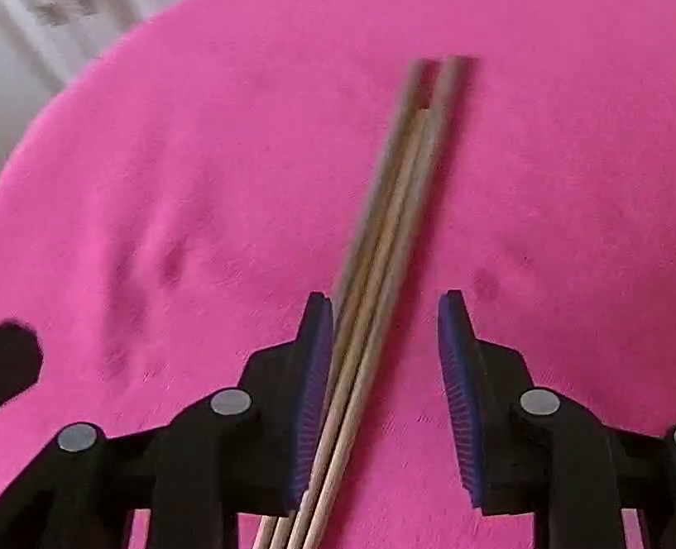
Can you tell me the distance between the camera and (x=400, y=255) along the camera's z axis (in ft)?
0.667

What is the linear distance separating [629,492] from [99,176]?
0.780 feet

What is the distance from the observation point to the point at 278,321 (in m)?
0.202

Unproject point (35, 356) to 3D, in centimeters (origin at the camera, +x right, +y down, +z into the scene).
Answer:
(-7.9, 2.5, 11.7)

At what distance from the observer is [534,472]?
71 millimetres

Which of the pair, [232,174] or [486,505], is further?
[232,174]

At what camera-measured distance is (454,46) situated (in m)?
0.229

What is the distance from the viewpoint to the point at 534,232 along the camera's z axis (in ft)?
0.669

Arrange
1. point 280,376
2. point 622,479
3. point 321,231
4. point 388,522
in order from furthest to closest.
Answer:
1. point 321,231
2. point 388,522
3. point 280,376
4. point 622,479

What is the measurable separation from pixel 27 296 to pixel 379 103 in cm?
19.2

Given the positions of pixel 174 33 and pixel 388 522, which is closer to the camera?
pixel 388 522

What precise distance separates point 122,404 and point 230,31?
18.9 cm

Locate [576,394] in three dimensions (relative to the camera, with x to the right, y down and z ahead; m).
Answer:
(0.094, 0.052, 0.187)

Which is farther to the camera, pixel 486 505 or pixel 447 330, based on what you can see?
pixel 447 330

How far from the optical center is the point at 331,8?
240 mm

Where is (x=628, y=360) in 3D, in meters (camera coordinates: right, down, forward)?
(0.119, 0.041, 0.188)

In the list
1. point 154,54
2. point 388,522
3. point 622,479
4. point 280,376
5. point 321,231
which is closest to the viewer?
point 622,479

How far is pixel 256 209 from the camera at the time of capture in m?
0.215

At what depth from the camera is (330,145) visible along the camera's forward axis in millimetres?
220

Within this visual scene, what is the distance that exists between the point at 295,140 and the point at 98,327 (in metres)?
0.122

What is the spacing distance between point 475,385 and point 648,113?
0.206 meters

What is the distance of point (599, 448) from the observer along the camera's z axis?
2.71 inches

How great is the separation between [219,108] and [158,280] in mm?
86
